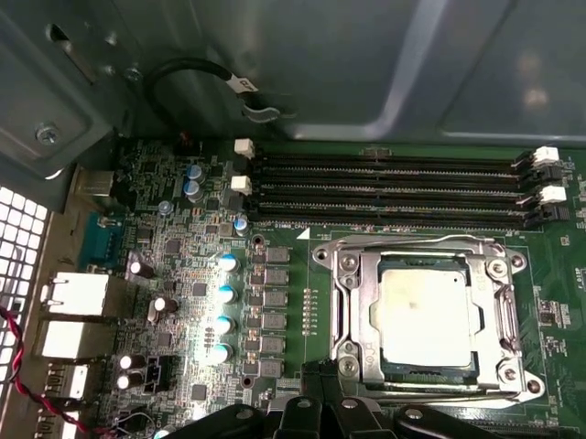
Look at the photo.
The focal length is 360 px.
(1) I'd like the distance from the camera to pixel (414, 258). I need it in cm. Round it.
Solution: approximately 18 centimetres
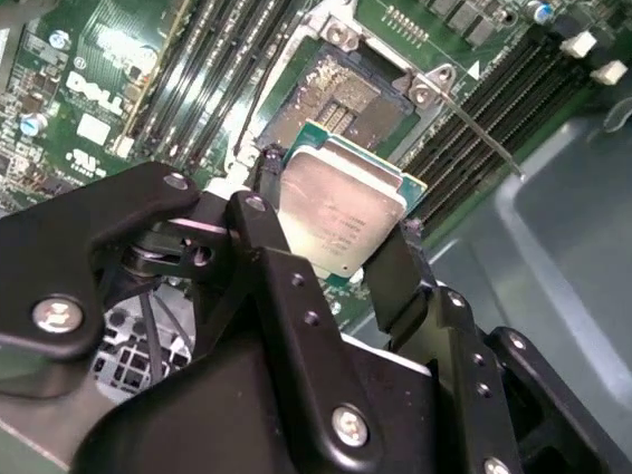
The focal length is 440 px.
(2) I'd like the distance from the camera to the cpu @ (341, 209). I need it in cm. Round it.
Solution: approximately 15 centimetres
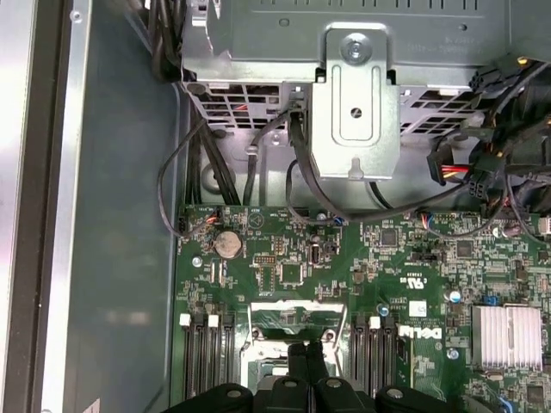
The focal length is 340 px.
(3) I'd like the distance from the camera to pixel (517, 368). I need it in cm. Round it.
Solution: approximately 25 centimetres
